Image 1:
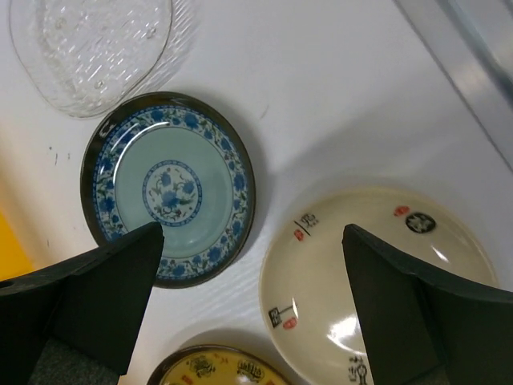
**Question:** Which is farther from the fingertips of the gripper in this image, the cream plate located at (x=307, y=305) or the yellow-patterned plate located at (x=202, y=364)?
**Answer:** the yellow-patterned plate

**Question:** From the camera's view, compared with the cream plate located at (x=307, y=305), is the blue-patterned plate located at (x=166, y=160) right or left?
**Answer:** left

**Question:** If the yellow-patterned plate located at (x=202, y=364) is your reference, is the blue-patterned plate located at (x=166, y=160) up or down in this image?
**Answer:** up

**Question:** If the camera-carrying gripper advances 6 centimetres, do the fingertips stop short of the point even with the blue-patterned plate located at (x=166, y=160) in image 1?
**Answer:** yes

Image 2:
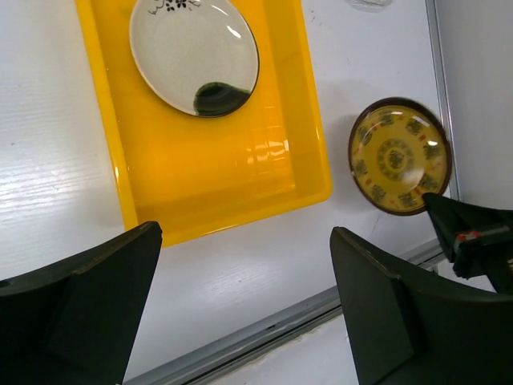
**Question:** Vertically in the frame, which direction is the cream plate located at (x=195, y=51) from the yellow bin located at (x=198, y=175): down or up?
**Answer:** up

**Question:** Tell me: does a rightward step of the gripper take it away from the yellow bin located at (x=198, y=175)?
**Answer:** yes

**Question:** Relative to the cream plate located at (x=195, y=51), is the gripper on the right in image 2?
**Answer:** yes

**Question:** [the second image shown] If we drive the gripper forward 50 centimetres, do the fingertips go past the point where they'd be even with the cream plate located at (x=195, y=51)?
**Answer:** yes

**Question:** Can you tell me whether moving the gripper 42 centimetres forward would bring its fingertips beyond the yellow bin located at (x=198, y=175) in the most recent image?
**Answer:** yes

